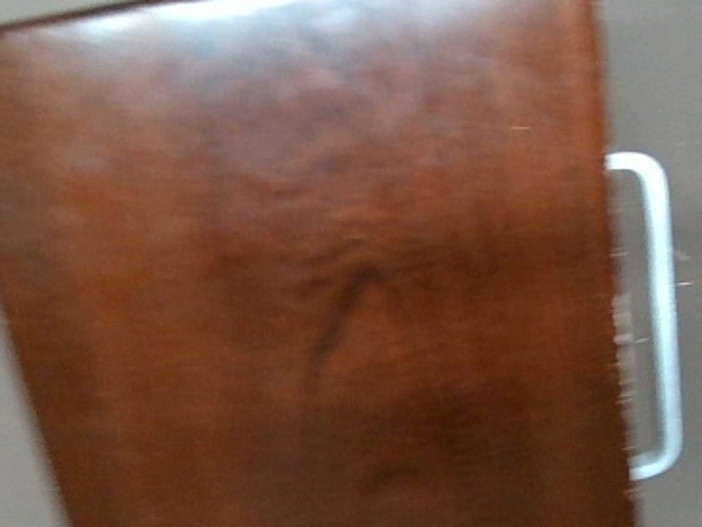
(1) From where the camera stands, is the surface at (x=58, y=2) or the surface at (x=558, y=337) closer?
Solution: The surface at (x=558, y=337)
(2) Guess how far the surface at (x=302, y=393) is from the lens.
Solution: 31.4cm
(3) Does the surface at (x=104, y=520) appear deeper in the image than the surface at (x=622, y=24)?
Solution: No
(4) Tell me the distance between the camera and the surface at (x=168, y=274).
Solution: 30.6cm
